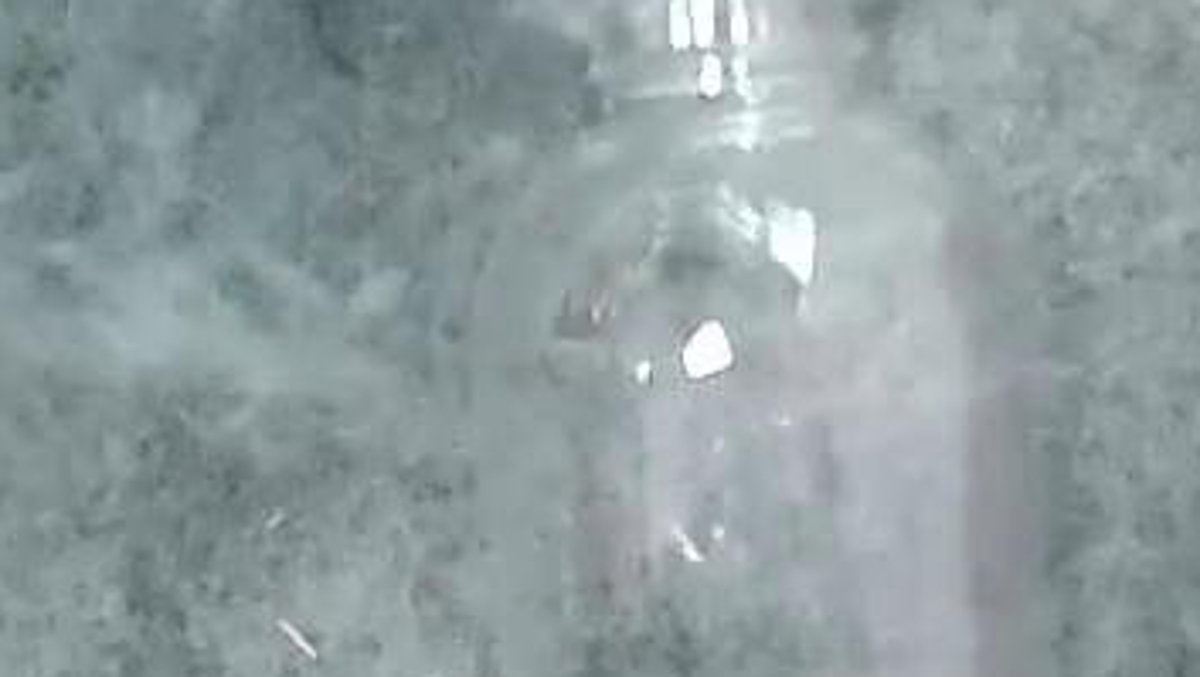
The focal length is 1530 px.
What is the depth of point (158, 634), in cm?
13.6
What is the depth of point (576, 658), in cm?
13.4
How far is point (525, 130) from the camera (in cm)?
13.8
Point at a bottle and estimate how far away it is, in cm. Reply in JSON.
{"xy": [746, 406], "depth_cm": 13.4}
